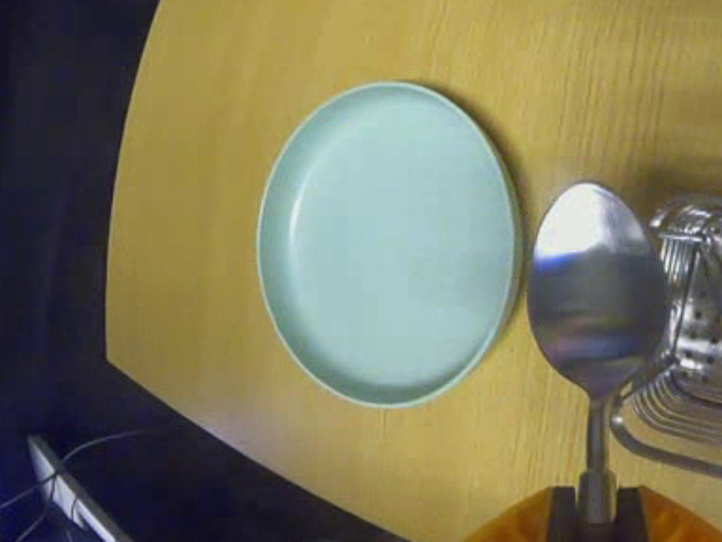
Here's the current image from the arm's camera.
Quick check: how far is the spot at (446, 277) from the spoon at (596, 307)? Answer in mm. 214 mm
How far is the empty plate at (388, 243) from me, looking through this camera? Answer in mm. 379 mm
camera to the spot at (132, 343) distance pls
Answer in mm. 644 mm
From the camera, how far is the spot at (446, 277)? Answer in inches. 13.8 in
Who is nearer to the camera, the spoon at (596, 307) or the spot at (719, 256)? the spoon at (596, 307)
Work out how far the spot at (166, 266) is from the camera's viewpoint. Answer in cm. 57.9 cm
